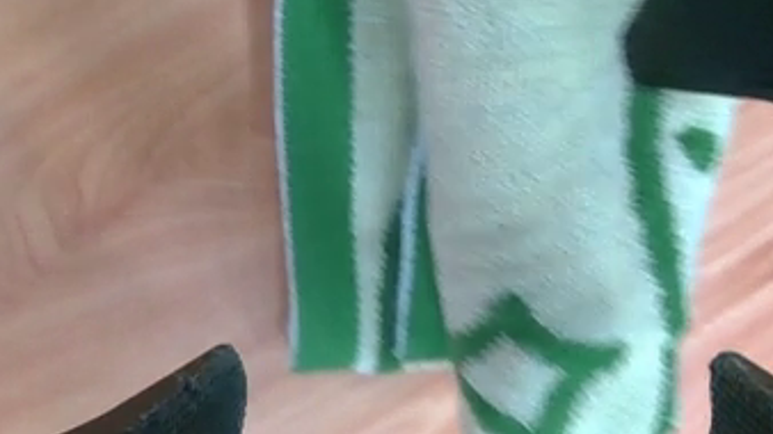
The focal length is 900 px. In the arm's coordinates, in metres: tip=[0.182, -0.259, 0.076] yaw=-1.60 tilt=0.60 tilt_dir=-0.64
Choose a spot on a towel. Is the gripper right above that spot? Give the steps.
Towel: pixel (547, 229)
Where the gripper would land: (392, 271)
Offset right in the picture ≈ 0.019 m
Offset up in the picture ≈ 0.020 m
Picture right, in the arm's axes = (cos(yaw), sin(yaw)) = (cos(-1.60), sin(-1.60)) = (-0.029, -1.000)
Picture up, in the arm's axes = (-sin(yaw), cos(yaw)) = (1.000, -0.029)
Move = offset right × picture right + offset up × picture up = 0.019 × (-0.029, -1.000) + 0.020 × (1.000, -0.029) = (0.019, -0.020) m
Goal = tip + move = (0.182, -0.259) + (0.019, -0.020) = (0.201, -0.279) m
Length of the move = √(0.019² + (-0.020)²) = 0.028 m
Lined up (within 0.02 m)? 0.028 ≥ 0.02, so no
